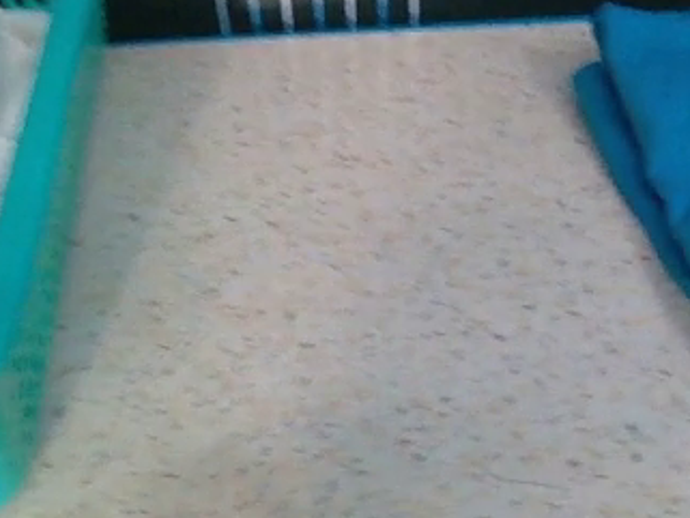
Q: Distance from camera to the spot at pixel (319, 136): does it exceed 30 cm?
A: Yep
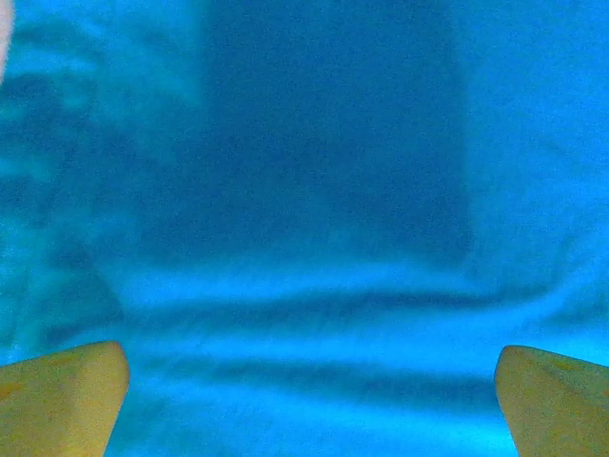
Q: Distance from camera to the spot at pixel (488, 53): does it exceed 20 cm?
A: Nope
